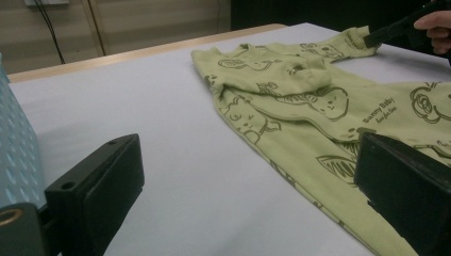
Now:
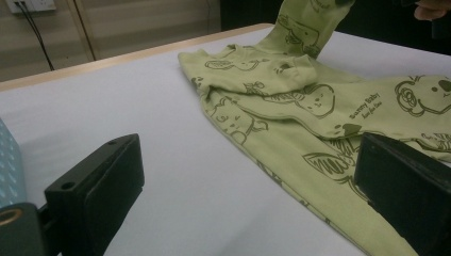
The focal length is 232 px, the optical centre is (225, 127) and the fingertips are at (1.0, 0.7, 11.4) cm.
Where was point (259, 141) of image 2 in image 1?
[272, 141]
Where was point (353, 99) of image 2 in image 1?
[367, 103]
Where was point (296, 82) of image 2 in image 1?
[309, 84]
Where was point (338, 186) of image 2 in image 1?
[352, 189]
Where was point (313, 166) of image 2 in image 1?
[326, 169]
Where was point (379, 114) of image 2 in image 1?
[393, 119]
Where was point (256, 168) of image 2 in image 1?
[269, 167]
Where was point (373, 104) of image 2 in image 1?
[388, 108]
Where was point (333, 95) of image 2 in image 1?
[347, 98]
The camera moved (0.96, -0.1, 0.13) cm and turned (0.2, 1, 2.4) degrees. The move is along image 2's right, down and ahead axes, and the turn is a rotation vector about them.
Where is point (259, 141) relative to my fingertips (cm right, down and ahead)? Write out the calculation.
Match in image 1: (272, 141)
Lens distortion: small
Corrected for the turn = (272, 141) rotated by (-0.2, -1, -2.4) degrees = (268, 140)
Disparity in x = 268 − 259 = 9 px, too small to triangulate
Estimated depth ≈ 22.1 cm
Right of the camera = (x − centre x) × depth ÷ focal length = (259 − 225) × 22.1 ÷ 232 = 3.2 cm
Down from the camera = (y − centre y) × depth ÷ focal length = (141 − 127) × 22.1 ÷ 232 = 1.3 cm
Offset = (right, down, depth) − fingertips = (3.2, 1.3, 22.1) − (1.0, 0.7, 11.4) = (2.2, 0.6, 10.7) cm
Between the fingers? no
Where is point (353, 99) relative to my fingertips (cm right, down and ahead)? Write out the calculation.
Match in image 1: (367, 103)
Lens distortion: small
Corrected for the turn = (367, 103) rotated by (-0.2, -1, -2.4) degrees = (360, 98)
Disparity in x = 360 − 353 = 7 px, too small to triangulate
Estimated depth ≈ 26.4 cm
Right of the camera = (x − centre x) × depth ÷ focal length = (353 − 225) × 26.4 ÷ 232 = 14.6 cm
Down from the camera = (y − centre y) × depth ÷ focal length = (99 − 127) × 26.4 ÷ 232 = -3.2 cm
Offset = (right, down, depth) − fingertips = (14.6, -3.2, 26.4) − (1.0, 0.7, 11.4) = (13.6, -3.9, 15.0) cm
Between the fingers? no
